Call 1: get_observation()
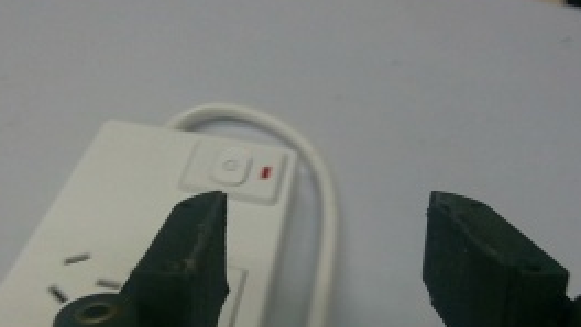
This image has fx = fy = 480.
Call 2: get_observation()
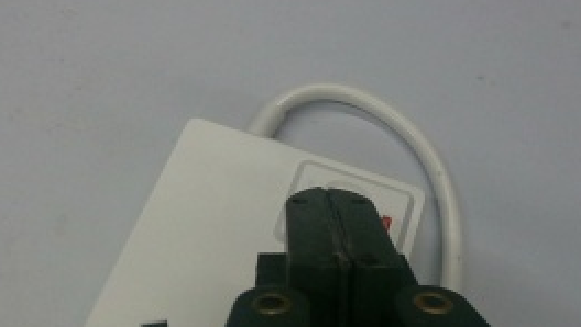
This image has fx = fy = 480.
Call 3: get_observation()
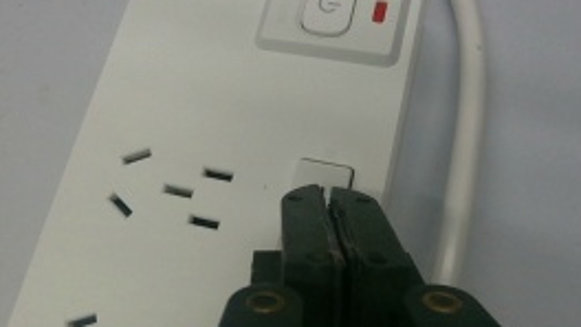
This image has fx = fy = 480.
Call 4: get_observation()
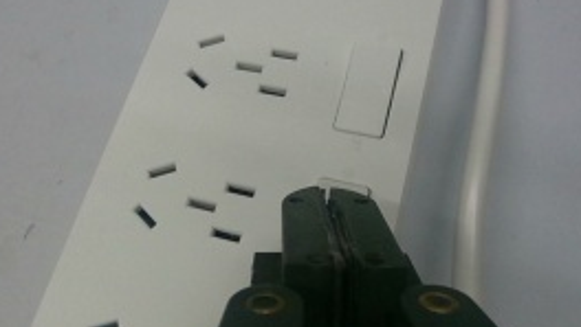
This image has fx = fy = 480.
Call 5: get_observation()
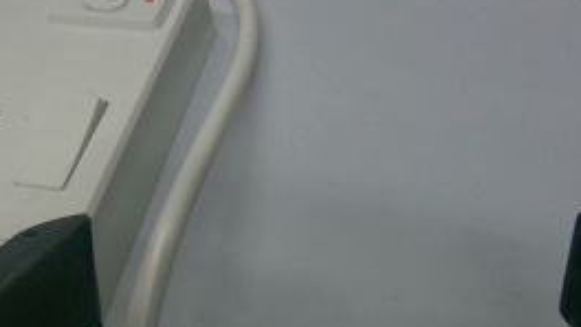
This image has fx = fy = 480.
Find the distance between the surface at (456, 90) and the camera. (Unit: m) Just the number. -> 0.161
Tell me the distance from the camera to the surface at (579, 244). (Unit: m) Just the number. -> 0.081
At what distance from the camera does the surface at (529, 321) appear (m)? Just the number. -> 0.116
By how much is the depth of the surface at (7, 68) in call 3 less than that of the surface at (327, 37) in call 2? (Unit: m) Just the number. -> 0.038
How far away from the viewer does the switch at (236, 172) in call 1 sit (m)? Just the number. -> 0.186
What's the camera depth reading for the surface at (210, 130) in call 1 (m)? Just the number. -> 0.238
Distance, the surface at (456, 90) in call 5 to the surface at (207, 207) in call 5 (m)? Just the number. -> 0.090
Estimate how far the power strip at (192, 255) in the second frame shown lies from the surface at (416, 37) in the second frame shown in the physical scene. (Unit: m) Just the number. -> 0.136
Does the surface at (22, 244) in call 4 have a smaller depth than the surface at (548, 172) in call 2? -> yes
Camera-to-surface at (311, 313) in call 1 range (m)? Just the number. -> 0.159
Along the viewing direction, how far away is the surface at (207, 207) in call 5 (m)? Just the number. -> 0.139
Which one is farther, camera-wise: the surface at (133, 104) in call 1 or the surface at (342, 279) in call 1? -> surface at (133, 104) in call 1
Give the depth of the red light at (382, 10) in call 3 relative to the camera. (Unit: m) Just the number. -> 0.129
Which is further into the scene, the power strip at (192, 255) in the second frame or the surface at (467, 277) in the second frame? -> surface at (467, 277) in the second frame
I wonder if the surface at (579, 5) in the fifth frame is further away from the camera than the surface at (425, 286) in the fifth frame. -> yes
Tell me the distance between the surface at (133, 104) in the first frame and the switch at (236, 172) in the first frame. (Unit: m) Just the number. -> 0.094
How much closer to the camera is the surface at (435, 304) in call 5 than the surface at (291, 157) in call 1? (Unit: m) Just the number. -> 0.078
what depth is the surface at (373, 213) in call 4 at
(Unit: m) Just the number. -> 0.089
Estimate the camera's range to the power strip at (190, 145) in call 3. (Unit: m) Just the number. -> 0.126
